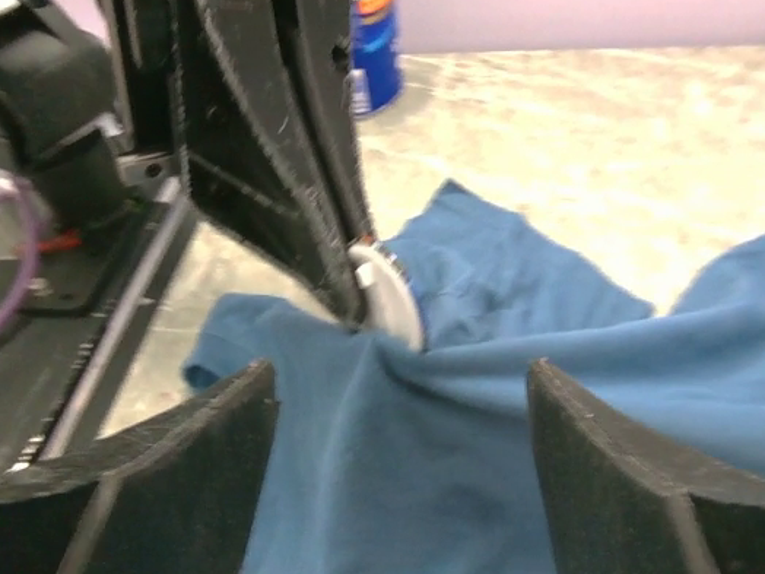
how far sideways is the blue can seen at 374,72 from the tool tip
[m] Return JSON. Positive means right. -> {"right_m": -0.037}
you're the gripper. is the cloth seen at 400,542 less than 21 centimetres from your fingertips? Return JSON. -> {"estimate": true}
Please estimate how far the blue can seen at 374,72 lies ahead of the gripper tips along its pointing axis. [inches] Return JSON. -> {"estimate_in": 15.1}
